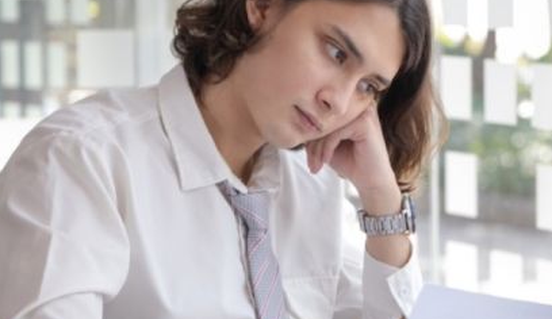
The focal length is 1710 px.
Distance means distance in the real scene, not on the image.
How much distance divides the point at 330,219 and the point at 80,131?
1.67 ft

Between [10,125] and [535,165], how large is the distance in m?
1.37

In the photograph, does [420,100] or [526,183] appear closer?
[420,100]

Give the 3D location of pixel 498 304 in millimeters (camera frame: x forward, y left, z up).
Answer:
(1913, -250, -164)

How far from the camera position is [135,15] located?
15.2 feet

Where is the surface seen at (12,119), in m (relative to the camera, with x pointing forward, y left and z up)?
(4.54, 0.69, 0.10)

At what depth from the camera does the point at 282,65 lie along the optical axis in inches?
94.5

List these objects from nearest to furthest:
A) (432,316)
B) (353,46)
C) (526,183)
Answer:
(432,316) → (353,46) → (526,183)

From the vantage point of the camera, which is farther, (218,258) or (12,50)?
(12,50)

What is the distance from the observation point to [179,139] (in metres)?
2.42

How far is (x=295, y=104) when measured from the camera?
2.39 meters

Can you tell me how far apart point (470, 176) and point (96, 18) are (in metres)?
1.08

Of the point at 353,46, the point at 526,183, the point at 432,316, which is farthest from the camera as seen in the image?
the point at 526,183

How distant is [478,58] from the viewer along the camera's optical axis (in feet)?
14.4

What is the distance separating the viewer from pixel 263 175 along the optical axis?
253 cm

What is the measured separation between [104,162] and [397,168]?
0.60 metres

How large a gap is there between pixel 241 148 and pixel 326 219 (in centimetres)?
23

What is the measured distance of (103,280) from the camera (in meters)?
2.17

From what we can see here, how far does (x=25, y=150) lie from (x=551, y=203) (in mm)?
2152

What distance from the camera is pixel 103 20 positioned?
4.61 metres

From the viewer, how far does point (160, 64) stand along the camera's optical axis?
15.4 feet

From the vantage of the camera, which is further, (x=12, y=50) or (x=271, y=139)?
(x=12, y=50)

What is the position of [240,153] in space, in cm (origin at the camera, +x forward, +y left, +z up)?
(251, 5, 1)
